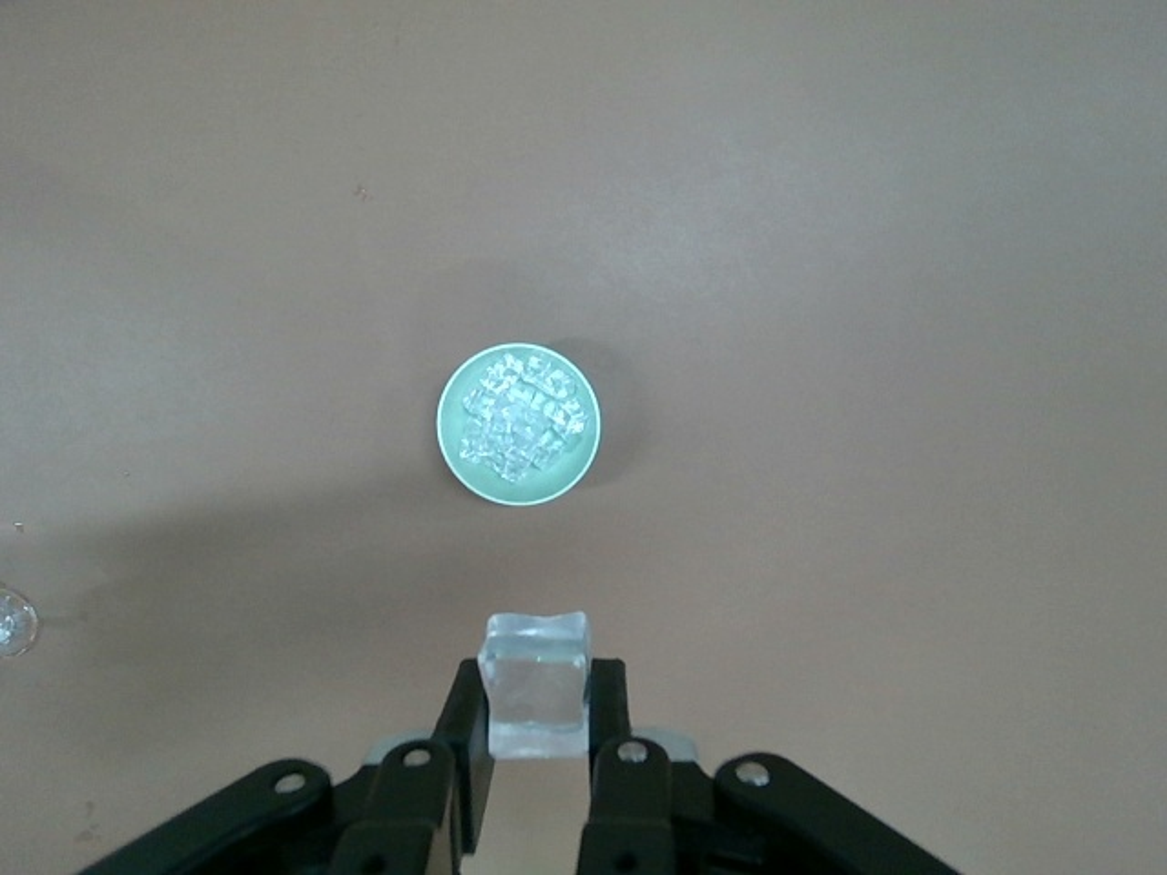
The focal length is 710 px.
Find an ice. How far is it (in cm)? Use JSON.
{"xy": [533, 657], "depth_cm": 14.6}
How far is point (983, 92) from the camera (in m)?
0.586
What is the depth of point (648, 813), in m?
0.099
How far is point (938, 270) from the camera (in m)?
0.608
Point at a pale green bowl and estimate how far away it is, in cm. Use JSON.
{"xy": [540, 487], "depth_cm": 60.6}
